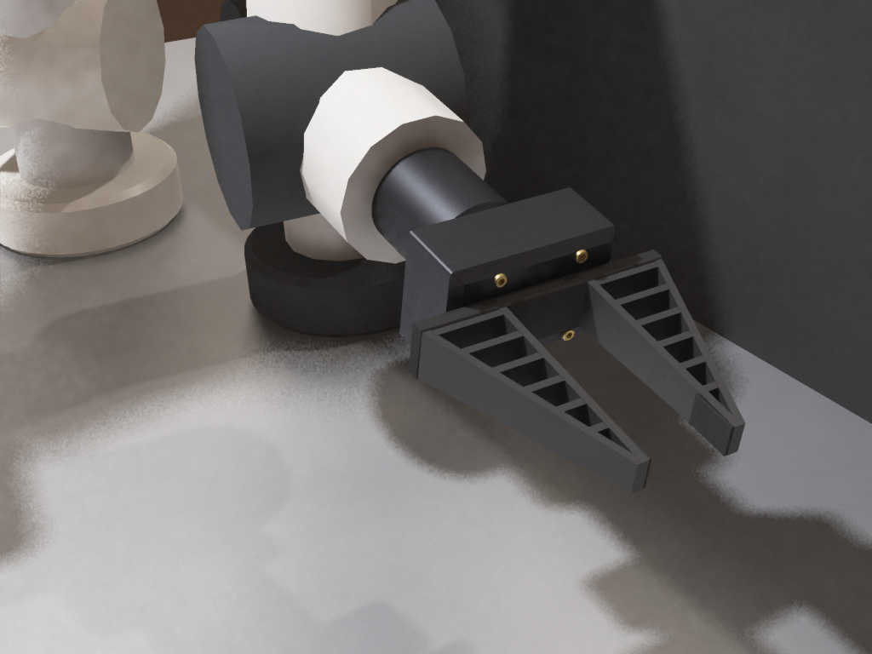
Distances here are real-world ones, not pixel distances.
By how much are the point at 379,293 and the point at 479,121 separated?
0.570 feet

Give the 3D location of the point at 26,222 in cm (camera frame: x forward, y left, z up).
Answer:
(86.4, 23.8, 6.1)

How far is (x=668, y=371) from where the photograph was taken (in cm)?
49.2

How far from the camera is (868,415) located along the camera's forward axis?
2.241 ft

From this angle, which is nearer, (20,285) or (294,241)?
(294,241)

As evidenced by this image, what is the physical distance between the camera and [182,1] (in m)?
3.735

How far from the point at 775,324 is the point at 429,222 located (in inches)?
9.83

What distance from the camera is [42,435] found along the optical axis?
2.341 feet

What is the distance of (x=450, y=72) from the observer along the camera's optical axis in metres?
0.592

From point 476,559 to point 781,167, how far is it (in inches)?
9.03

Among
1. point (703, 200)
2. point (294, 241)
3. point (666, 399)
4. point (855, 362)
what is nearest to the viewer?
point (666, 399)

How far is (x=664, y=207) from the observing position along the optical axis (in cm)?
76.3

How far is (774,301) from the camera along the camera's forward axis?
28.09 inches

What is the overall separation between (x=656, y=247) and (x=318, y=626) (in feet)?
0.983

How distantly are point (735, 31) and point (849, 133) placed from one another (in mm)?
77

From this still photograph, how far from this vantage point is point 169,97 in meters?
1.092

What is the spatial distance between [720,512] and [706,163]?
0.183m

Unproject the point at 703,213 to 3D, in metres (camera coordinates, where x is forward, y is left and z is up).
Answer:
(0.737, -0.133, 0.056)

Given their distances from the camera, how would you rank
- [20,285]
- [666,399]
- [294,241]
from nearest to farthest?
[666,399] → [294,241] → [20,285]

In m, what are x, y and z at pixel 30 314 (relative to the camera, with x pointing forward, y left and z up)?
(0.818, 0.223, 0.007)

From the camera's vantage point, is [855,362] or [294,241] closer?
[855,362]

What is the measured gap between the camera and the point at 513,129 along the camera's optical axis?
862 millimetres
